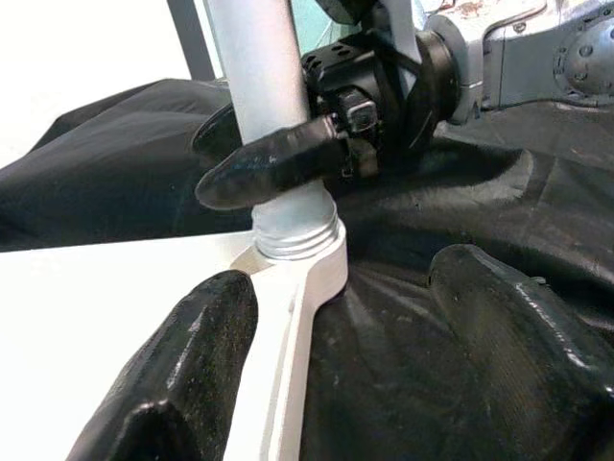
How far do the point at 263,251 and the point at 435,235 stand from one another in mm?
112

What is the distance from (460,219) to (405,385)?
4.60 inches

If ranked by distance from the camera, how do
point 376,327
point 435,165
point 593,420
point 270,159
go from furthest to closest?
point 435,165
point 376,327
point 270,159
point 593,420

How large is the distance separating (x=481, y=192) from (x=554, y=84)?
8.2 cm

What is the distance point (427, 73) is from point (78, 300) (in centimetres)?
24.4

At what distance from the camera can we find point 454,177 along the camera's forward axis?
0.277 metres

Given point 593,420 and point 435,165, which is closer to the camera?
point 593,420

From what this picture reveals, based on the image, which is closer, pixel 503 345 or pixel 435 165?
pixel 503 345

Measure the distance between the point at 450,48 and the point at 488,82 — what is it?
28 mm

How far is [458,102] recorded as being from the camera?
0.685ft

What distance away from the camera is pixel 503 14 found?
0.189 meters

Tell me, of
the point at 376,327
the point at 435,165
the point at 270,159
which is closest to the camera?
the point at 270,159

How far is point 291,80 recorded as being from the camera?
0.607 ft

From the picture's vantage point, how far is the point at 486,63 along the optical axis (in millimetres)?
197

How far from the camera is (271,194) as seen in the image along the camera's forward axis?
0.181m

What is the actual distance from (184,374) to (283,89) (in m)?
0.151

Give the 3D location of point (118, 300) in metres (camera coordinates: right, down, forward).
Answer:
(-0.121, 0.044, 0.241)

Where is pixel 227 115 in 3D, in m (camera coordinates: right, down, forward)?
(-0.049, -0.064, 0.221)

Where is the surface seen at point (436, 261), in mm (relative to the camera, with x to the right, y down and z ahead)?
(33, 9, 107)

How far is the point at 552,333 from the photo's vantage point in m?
0.063

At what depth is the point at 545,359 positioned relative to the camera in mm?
62

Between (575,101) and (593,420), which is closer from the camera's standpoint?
(593,420)

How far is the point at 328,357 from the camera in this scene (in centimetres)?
21.1
